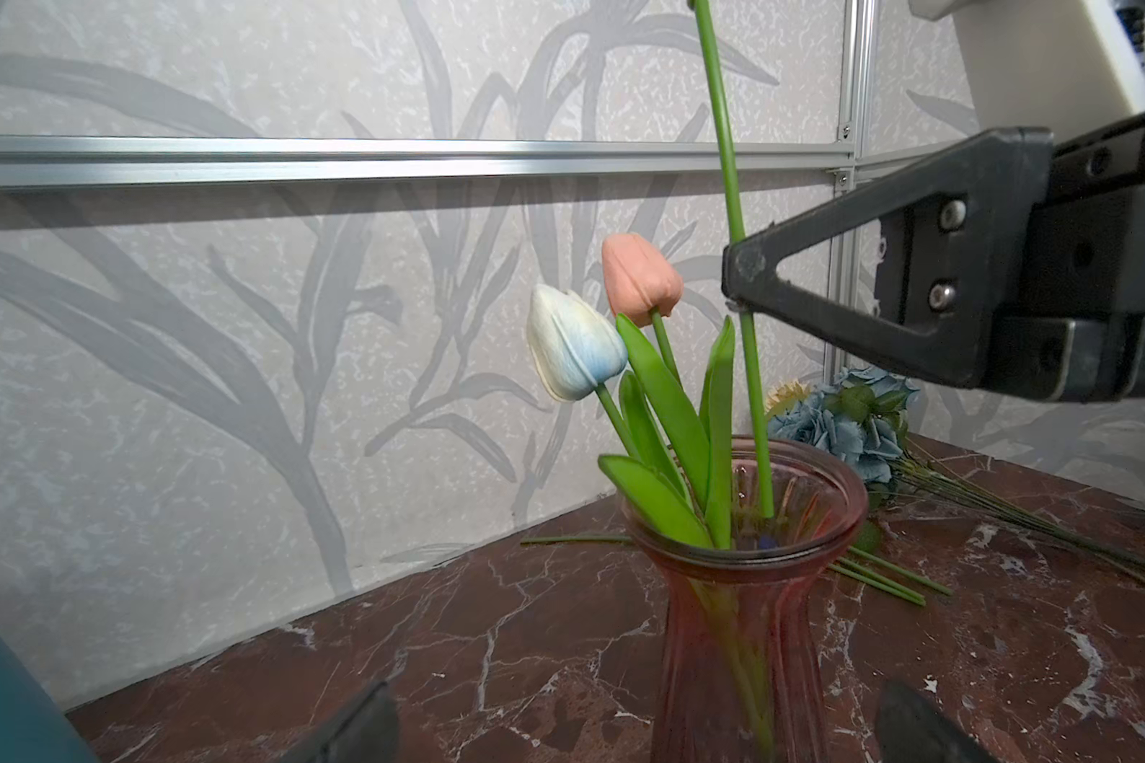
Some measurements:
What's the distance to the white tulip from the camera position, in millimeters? Depth: 180 millimetres.
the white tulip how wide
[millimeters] I'd estimate 31 millimetres.
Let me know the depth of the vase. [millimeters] Approximately 196 millimetres.
